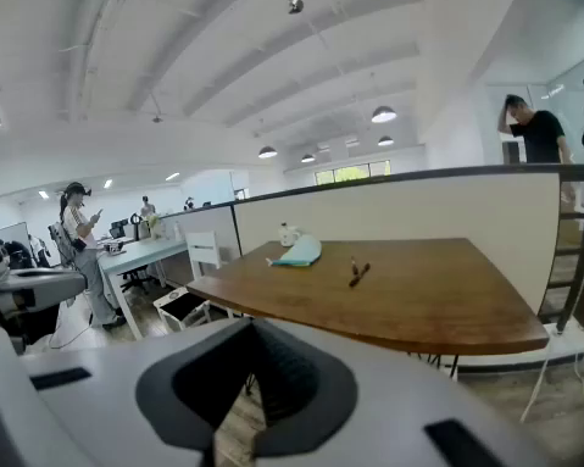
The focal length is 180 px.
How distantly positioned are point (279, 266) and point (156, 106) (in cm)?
429.1

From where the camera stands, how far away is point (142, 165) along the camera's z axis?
3179 millimetres

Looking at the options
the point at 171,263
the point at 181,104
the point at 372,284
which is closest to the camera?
the point at 372,284

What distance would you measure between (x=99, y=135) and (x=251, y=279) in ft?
15.53

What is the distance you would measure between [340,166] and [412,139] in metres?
2.40

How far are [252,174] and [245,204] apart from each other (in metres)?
4.77

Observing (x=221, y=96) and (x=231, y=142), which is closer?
(x=221, y=96)

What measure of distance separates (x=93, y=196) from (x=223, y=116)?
4.08m

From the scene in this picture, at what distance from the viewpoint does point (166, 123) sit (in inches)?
131.42

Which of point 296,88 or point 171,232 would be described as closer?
point 171,232

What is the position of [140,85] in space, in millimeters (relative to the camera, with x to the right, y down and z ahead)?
(-2600, -2710, 2028)

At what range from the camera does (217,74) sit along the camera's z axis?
270.0cm

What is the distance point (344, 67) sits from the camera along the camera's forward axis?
320.1 centimetres

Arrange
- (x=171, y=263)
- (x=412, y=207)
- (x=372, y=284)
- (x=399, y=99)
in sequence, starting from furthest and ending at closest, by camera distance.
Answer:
(x=399, y=99), (x=171, y=263), (x=412, y=207), (x=372, y=284)

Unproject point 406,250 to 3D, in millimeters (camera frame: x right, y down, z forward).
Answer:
(443, 67, 676)

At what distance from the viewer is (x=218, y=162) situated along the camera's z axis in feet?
15.12

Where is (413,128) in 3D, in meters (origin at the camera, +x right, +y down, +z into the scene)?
(3.778, -3.047, 4.725)

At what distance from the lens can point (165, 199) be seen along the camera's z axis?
14.611ft

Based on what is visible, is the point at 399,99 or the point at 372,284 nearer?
the point at 372,284

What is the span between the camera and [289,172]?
6200 millimetres

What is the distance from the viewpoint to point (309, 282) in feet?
1.86

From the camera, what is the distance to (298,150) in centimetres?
621.5

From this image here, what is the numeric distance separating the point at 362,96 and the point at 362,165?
2.11 metres
